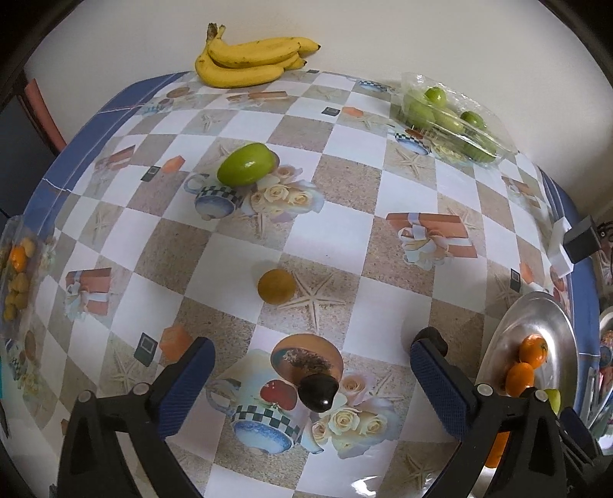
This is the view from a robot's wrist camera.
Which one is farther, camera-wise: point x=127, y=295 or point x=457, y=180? point x=457, y=180
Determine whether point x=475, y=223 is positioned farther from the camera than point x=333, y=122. no
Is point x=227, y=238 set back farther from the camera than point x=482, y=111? no
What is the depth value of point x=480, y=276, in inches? 8 inches
